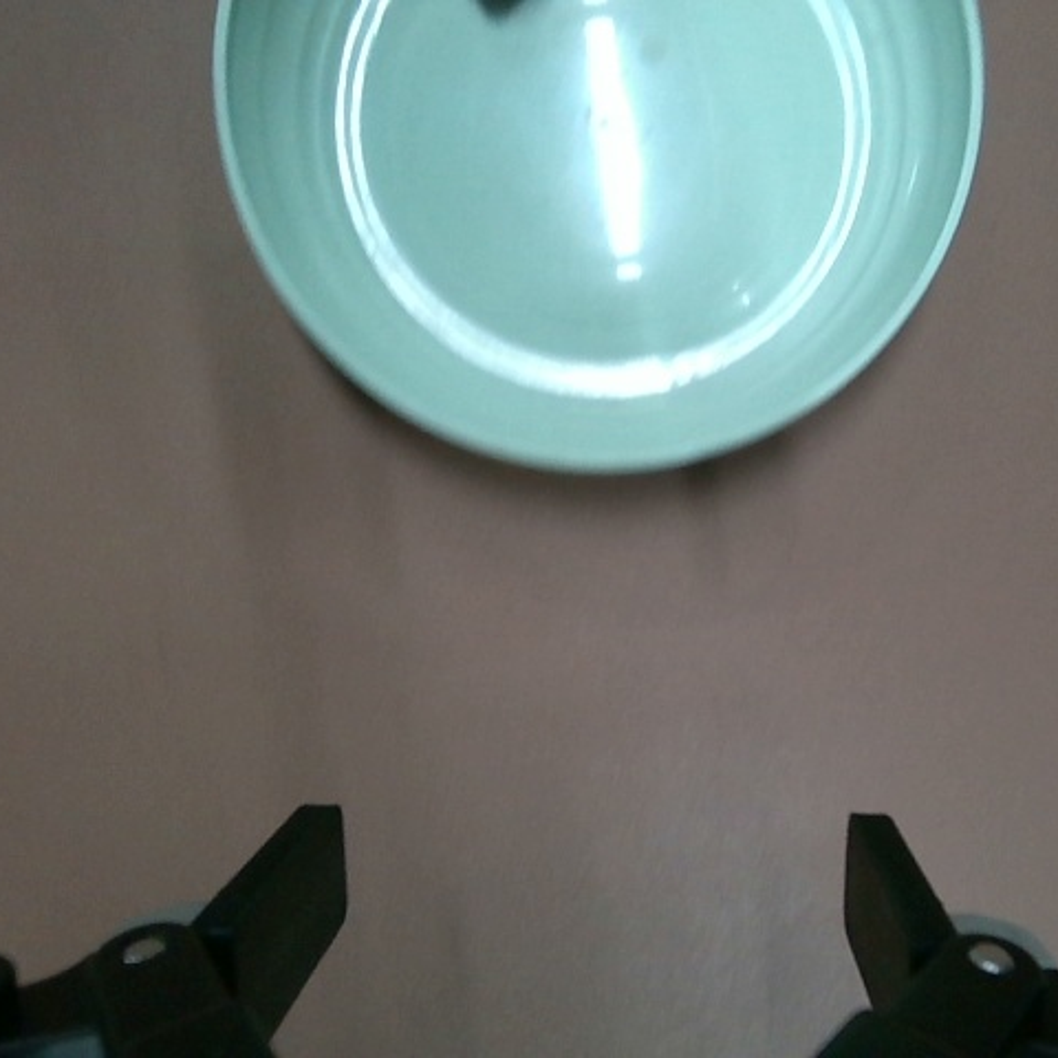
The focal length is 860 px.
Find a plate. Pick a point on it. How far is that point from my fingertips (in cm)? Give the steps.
Where the fingertips would meet: pixel (596, 861), depth: about 16.4 cm
Plate: pixel (600, 419), depth: about 23.4 cm
Forward = object depth - fingertip depth = 23.4 - 16.4 = 7.0 cm
Right of the fingertips: about -0.3 cm
Down from the fingertips: about -9.5 cm
Total distance = sqrt(forward^2 + right^2 + down^2) = sqrt(7.0^2 + (-0.3)^2 + (-9.5)^2) = 11.8 cm
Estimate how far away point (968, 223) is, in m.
0.25
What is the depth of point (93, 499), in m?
0.24
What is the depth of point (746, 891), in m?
0.26
